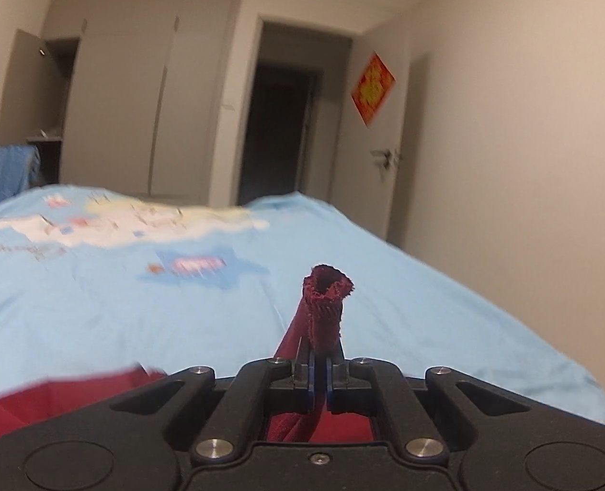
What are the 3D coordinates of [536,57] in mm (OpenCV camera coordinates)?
(1189, -993, 1373)

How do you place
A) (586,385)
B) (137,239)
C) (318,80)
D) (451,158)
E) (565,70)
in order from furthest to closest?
(318,80) → (451,158) → (565,70) → (137,239) → (586,385)

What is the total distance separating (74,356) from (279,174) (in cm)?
422.2

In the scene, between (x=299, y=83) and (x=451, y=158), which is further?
(x=299, y=83)

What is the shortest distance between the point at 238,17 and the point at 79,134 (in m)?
1.588

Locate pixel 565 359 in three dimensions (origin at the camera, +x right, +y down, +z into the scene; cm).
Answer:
(40.6, 17.5, 42.4)

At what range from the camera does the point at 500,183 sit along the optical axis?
170.4 centimetres

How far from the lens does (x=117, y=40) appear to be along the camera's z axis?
2.291 meters

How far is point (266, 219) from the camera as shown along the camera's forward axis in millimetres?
1273

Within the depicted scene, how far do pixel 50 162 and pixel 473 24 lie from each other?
3.386m

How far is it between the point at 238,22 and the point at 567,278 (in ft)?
9.381

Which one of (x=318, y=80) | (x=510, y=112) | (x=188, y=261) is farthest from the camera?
(x=318, y=80)

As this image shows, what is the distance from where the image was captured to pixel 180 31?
2.395 metres

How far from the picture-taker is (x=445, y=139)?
2.168 m

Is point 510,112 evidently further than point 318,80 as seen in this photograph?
No

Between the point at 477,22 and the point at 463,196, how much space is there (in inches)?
46.67

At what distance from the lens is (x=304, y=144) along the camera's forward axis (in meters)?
4.373

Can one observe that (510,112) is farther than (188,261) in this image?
Yes

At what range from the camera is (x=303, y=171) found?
4.385 m

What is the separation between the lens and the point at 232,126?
105.60 inches

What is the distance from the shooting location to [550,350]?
17.66 inches

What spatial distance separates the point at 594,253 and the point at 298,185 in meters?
3.638

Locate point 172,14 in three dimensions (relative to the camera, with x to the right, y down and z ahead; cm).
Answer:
(-108.5, -188.7, 234.2)
